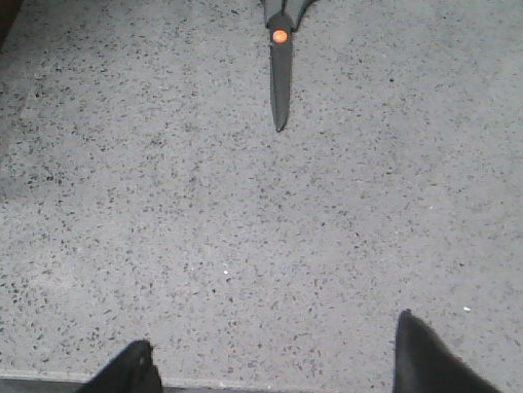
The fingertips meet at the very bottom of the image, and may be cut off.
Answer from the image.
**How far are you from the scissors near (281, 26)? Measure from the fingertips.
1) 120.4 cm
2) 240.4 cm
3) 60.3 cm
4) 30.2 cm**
4) 30.2 cm

